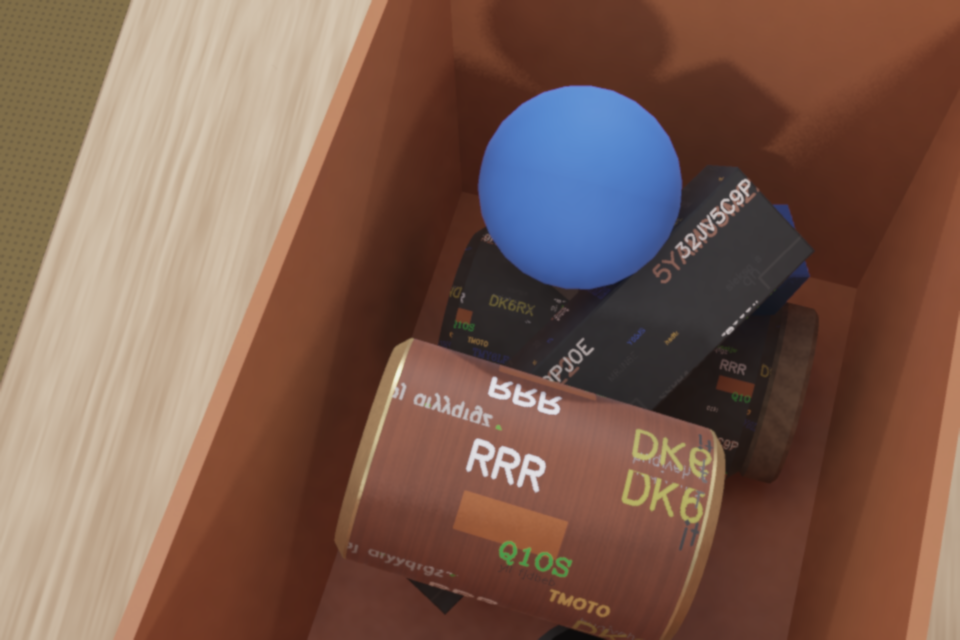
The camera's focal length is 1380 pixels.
* **camera-nearest of the can located at (532,495) and the surface at (522,30):** the can located at (532,495)
* **sensor-to-ball located at (580,187) distance:** 42.2 cm
* **viewer distance to the surface at (775,48):** 49.9 cm
